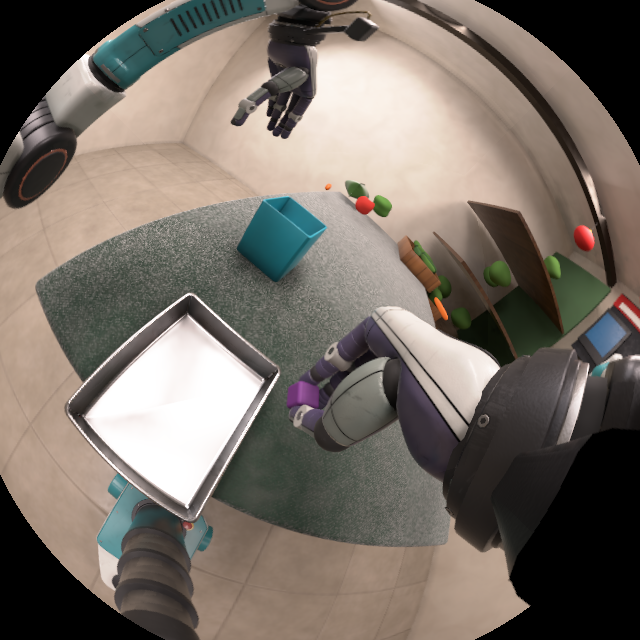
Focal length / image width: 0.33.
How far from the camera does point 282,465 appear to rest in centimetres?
25.6

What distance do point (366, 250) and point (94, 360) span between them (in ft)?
3.742

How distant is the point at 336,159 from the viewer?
2.027 meters

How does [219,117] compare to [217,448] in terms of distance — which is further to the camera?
[219,117]

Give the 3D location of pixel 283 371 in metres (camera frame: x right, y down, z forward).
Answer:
(-0.063, 0.088, 0.356)

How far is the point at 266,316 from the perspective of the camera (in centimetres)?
40.2

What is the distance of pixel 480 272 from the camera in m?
2.200

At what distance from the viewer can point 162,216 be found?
129.6 cm

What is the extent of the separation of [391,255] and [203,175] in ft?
8.186

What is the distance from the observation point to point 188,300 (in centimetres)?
27.2

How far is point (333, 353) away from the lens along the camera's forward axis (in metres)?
0.146

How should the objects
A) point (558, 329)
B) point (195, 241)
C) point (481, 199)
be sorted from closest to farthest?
point (195, 241) → point (558, 329) → point (481, 199)

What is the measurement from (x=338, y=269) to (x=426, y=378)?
2.249ft

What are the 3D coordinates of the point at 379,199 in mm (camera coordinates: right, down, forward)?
(489, -990, 1522)

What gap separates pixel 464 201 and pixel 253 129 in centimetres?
283.4

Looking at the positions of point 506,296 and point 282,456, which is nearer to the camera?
point 282,456

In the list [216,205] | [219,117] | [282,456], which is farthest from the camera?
[219,117]

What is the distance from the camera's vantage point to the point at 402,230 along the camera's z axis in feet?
7.524

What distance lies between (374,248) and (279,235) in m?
0.948

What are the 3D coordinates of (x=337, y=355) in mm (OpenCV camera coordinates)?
(12, 24, 145)

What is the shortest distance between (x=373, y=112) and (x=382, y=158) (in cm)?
61.6

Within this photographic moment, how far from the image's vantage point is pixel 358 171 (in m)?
2.047
